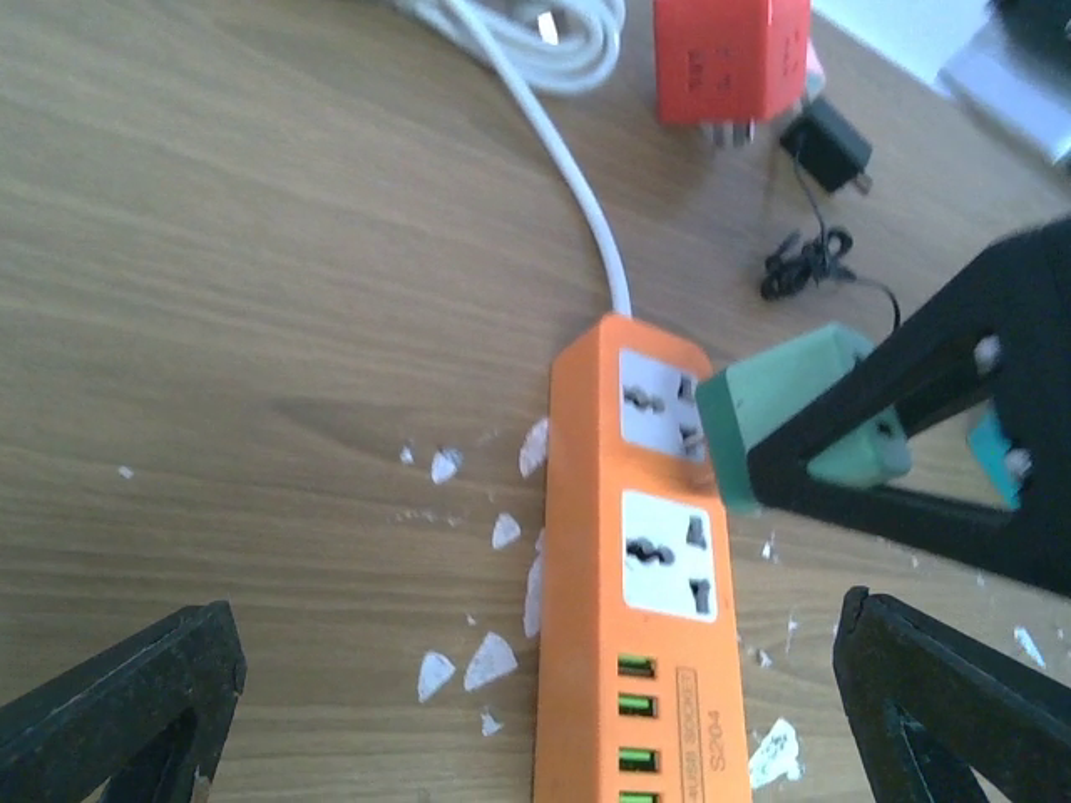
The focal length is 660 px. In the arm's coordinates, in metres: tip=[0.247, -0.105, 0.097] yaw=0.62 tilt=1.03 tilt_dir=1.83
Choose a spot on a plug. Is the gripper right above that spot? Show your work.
Plug: at (730, 57)
Where the gripper would land: (358, 692)
Error right in the image: about 0.125 m
Error up in the image: about 0.270 m
Image right, in the arm's axes = (cos(yaw), sin(yaw)) = (cos(0.62), sin(0.62)) = (0.814, 0.581)
Image up, in the arm's axes = (-sin(yaw), cos(yaw)) = (-0.581, 0.814)
Move = error right * image right + error up * image up = 0.125 * (0.814, 0.581) + 0.270 * (-0.581, 0.814) = (-0.055, 0.292) m
Target = tip + move = (0.247, -0.105) + (-0.055, 0.292) = (0.192, 0.187) m
Distance to move = sqrt((-0.055)^2 + 0.292^2) = 0.297 m
Lined up (within 0.02 m)? 0.297 >= 0.02, so no
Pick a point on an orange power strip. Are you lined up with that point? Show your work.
Orange power strip: at (641, 695)
Where the gripper would land: (358, 692)
Error right in the image: about 0.064 m
Error up in the image: about -0.001 m
Image right, in the arm's axes = (cos(yaw), sin(yaw)) = (cos(0.62), sin(0.62)) = (0.814, 0.581)
Image up, in the arm's axes = (-sin(yaw), cos(yaw)) = (-0.581, 0.814)
Move = error right * image right + error up * image up = 0.064 * (0.814, 0.581) + (-0.001) * (-0.581, 0.814) = (0.053, 0.036) m
Target = tip + move = (0.247, -0.105) + (0.053, 0.036) = (0.300, -0.069) m
Distance to move = sqrt(0.053^2 + 0.036^2) = 0.064 m
Lined up (within 0.02 m)? 0.064 >= 0.02, so no
